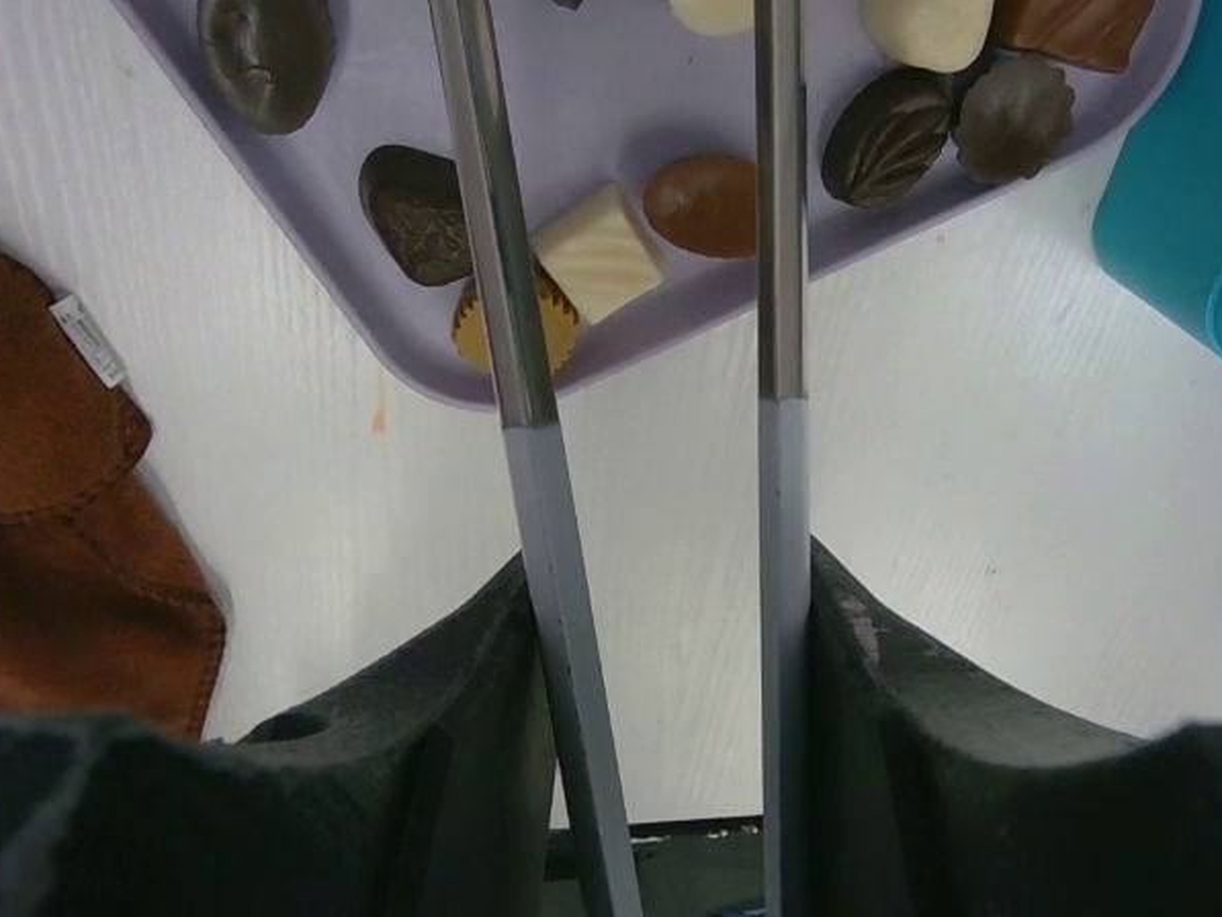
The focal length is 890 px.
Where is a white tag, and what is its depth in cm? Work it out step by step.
Location: (74, 318)
Opposite edges: (61, 301), (118, 381)
Size in pixels = √((118 - 61)² + (381 - 301)²) = 98 px
Physical size ≈ 2.3 cm
Depth = focal length × physical size / size in pixels = 890 × 2.3 / 98 = 20.9 cm
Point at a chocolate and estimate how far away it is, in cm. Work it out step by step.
Location: (267, 31)
Opposite edges: (203, 56), (329, 21)
Size in pixels = √((329 - 203)² + (56 - 21)²) = 131 px
Physical size ≈ 2.6 cm
Depth = focal length × physical size / size in pixels = 890 × 2.6 / 131 = 17.7 cm
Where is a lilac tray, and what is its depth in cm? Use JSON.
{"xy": [627, 89], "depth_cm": 20.8}
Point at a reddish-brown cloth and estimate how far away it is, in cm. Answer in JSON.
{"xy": [7, 598], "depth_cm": 23.5}
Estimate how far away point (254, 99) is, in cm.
17.9
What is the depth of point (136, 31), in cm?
17.5
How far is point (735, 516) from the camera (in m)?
0.29
